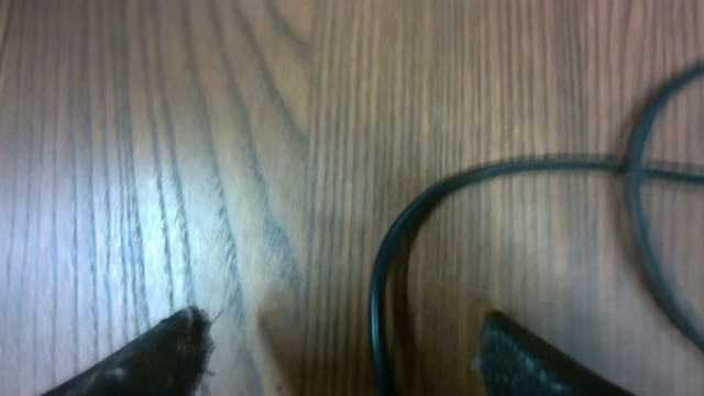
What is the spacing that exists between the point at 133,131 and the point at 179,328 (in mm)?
82

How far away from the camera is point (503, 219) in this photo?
112 millimetres

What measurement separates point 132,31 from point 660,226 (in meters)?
0.191

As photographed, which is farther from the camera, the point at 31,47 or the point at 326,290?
the point at 31,47

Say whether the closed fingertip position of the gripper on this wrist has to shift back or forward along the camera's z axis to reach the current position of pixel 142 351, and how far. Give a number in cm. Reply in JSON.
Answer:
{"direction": "back", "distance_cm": 2.6}

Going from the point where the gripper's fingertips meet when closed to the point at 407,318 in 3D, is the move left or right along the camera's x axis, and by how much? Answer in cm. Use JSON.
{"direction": "right", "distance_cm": 1.9}

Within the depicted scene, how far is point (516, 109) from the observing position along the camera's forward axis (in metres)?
0.115

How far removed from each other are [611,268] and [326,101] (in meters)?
0.104

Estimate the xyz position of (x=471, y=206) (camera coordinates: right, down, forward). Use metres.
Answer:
(0.039, 0.003, 0.113)

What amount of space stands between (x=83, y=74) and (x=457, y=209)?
14.4 centimetres

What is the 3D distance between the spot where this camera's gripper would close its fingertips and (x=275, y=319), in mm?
31

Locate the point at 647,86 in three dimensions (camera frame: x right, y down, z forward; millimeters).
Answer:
(94, -35, 112)

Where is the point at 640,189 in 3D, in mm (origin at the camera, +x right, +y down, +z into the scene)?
(90, -2, 109)

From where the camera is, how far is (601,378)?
0.199 feet

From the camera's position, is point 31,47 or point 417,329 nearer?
point 417,329

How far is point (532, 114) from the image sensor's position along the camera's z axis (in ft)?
0.376

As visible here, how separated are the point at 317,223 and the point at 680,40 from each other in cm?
12.9

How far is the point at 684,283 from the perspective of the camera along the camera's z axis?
105mm

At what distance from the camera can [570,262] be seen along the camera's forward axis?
0.356 feet

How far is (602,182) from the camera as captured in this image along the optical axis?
0.361ft

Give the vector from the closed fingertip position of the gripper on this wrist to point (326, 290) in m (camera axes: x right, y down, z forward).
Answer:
(-0.007, -0.004, 0.020)

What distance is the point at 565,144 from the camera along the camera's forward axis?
0.369 ft

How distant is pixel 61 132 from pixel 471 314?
15.8 centimetres

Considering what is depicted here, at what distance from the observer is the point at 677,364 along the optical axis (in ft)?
0.336
